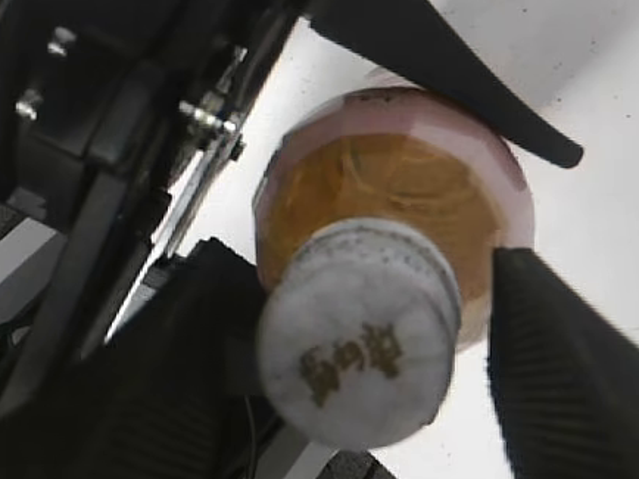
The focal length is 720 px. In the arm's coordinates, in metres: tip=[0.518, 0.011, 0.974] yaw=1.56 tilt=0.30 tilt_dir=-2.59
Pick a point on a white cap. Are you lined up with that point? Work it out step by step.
White cap: pixel (357, 344)
Going straight down, the gripper lands at: (360, 307)
Error right in the image ≈ 0.003 m
Error up in the image ≈ 0.003 m
Image right, in the arm's axes = (cos(yaw), sin(yaw)) = (cos(1.56), sin(1.56)) = (0.011, 1.000)
Image up, in the arm's axes = (-sin(yaw), cos(yaw)) = (-1.000, 0.011)
Move = error right · image right + error up · image up = 0.003 · (0.011, 1.000) + 0.003 · (-1.000, 0.011) = (-0.003, 0.003) m
Goal = tip + move = (0.518, 0.011) + (-0.003, 0.003) = (0.515, 0.014) m
Length of the move = √((-0.003)² + 0.003²) = 0.004 m
Lined up (within 0.02 m)? 0.004 < 0.02, so yes
